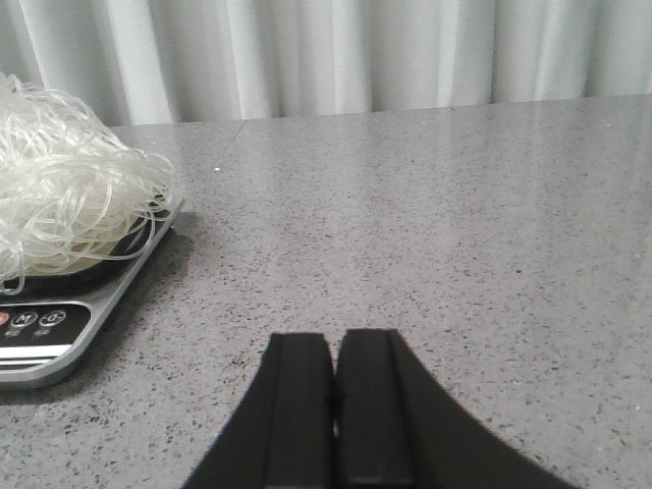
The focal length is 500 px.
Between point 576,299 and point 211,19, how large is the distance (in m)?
0.579

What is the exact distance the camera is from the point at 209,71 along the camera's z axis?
0.701 m

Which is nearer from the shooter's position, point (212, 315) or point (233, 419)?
point (233, 419)

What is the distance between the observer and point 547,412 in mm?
211

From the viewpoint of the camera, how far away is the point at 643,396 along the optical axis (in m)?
0.216

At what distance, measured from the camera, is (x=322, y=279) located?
31.1cm

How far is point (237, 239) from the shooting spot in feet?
1.204

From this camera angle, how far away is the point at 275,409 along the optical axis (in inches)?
3.19

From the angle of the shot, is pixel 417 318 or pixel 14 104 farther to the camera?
pixel 14 104

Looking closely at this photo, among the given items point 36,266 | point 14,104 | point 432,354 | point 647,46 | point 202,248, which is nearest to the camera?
point 432,354

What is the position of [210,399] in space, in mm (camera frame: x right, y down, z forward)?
(-51, 76, 228)

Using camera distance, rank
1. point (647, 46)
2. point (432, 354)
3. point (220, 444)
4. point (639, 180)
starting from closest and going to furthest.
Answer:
point (220, 444), point (432, 354), point (639, 180), point (647, 46)

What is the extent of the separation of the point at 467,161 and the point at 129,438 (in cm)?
38.7

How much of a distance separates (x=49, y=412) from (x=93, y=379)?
23 millimetres

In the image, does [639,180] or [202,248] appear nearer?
[202,248]

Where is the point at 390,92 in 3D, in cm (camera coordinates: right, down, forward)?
(9.5, -19.7, 70.7)

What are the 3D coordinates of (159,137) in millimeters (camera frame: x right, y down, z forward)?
(-207, -121, 640)

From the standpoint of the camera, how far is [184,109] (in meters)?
0.719

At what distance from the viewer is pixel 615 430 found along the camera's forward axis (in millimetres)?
201

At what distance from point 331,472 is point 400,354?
1.20 inches

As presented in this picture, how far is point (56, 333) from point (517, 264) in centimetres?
26.1

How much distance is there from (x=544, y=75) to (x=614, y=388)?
555mm

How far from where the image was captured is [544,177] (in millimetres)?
439
